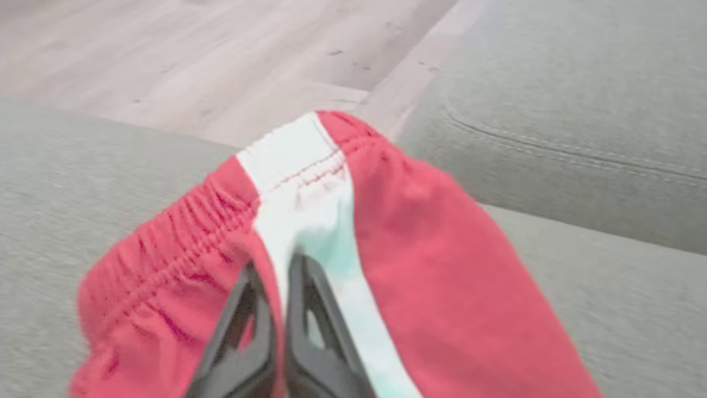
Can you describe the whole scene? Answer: A dark gripper is holding a red piece of clothing with a white stripe and a gathered elastic edge. Behind it are grey upholstered surfaces, one with a stitched seam, that look like parts of a sofa. A pale wood-look floor is visible at the top.
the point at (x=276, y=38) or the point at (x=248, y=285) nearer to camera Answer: point at (x=248, y=285)
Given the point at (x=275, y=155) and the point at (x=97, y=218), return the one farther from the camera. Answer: point at (x=97, y=218)
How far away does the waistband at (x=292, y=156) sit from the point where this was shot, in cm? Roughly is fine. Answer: 12
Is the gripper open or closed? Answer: It is nearly closed, with fabric pinched between its fingers.
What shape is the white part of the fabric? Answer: A long stripe
